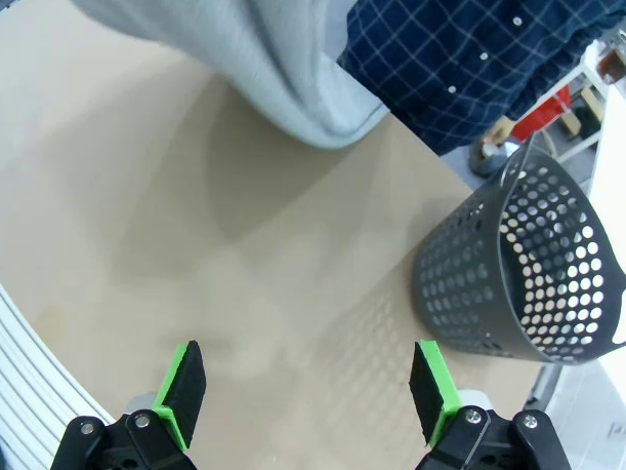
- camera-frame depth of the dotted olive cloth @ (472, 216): not visible
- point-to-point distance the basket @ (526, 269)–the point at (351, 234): 28 centimeters
